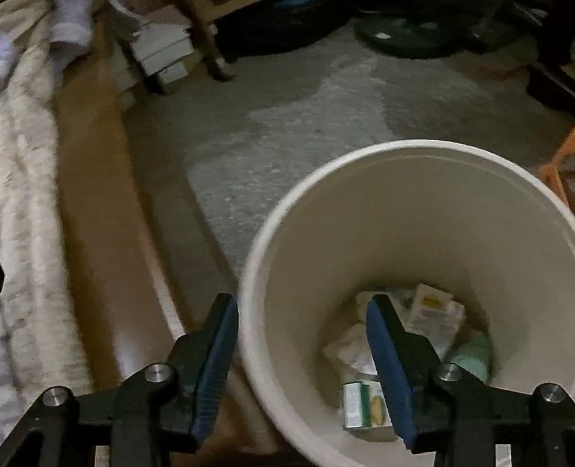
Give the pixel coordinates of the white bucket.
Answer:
(421, 313)

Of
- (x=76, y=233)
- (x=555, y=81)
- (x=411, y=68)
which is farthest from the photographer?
(x=411, y=68)

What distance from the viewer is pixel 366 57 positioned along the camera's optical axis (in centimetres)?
93.9

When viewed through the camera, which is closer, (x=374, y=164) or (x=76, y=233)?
(x=76, y=233)

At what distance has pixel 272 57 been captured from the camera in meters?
1.035

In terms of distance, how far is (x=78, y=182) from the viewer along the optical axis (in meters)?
0.236

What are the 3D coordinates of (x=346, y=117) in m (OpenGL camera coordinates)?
(0.145, 0.283, -0.832)

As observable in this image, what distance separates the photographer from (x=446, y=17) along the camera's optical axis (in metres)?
0.915

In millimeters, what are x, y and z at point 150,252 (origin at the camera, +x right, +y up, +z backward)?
(-75, -11, -186)

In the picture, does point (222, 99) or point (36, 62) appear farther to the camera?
point (222, 99)

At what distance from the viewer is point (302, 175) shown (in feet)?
2.542

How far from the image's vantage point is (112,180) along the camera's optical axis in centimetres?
22.6

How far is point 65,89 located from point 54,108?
0.035 metres

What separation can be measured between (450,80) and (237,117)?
0.589m

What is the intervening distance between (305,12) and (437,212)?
34.74 inches

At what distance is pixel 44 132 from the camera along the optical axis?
10.63 inches

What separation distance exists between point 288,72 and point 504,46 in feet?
2.291

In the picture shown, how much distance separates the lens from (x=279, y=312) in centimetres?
27.8
